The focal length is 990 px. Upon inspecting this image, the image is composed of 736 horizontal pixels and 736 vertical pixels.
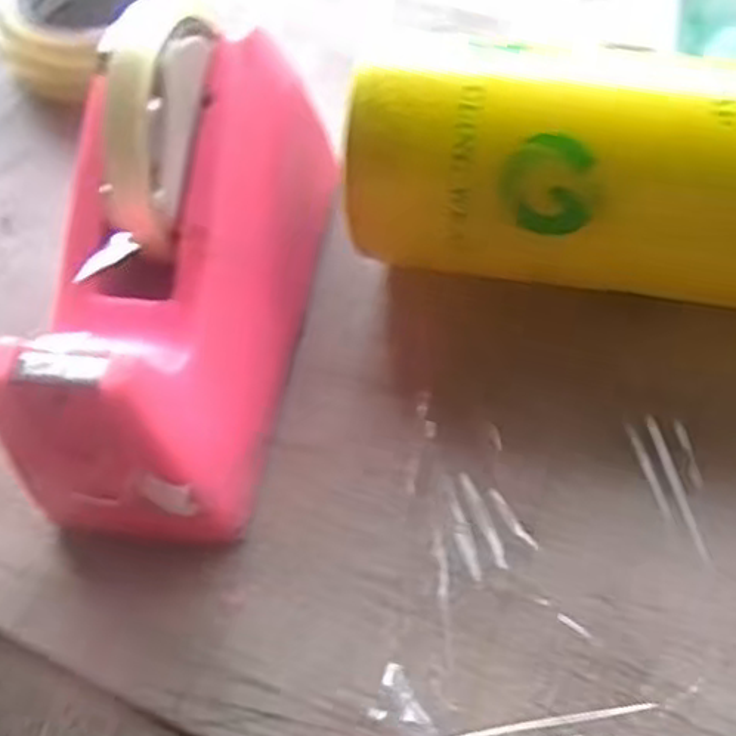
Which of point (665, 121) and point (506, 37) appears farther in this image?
point (506, 37)

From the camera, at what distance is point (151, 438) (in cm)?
32.0

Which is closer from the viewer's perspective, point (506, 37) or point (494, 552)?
point (494, 552)

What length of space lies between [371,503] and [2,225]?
22.5cm

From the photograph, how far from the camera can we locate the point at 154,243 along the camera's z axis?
1.151ft

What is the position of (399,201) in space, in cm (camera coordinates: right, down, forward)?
(1.2, -5.9, 35.8)

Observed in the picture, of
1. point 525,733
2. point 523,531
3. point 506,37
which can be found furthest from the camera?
point 506,37

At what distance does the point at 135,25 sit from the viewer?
34.2cm

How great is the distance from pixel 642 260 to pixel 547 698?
0.156m

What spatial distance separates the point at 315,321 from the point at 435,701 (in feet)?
0.538

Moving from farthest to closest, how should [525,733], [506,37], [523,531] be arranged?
[506,37]
[523,531]
[525,733]

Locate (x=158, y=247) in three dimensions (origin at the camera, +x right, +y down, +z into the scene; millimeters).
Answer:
(-71, -41, 352)

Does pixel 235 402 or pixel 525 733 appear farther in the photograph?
pixel 235 402

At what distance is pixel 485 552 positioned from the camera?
0.351 meters

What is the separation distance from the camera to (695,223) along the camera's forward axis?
13.29 inches

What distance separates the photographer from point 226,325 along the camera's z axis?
1.165 ft

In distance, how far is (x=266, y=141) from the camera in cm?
37.6

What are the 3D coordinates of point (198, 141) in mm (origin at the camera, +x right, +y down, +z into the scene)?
(-58, -78, 357)

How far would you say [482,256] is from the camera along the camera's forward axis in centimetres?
35.9

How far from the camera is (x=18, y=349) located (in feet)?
1.043

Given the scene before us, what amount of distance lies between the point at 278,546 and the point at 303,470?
0.098 ft

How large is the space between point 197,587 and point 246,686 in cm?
4.1
